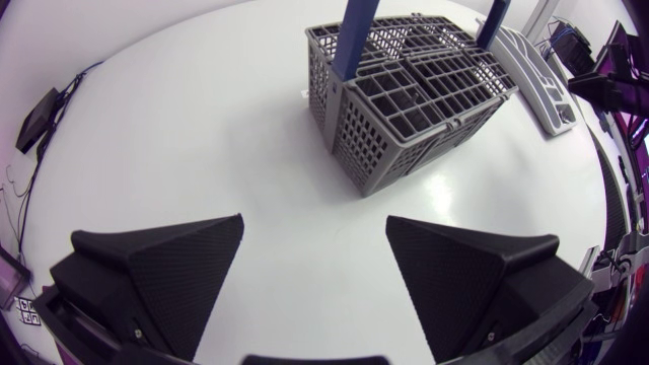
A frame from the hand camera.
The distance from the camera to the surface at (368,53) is 7 inches.
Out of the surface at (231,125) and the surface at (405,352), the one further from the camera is the surface at (231,125).
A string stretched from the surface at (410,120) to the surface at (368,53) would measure 3 inches.
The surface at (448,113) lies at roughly 6 inches from the camera.
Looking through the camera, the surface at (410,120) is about 6 inches away.
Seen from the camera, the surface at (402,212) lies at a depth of 10 inches.
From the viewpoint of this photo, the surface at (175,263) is 2 inches away.
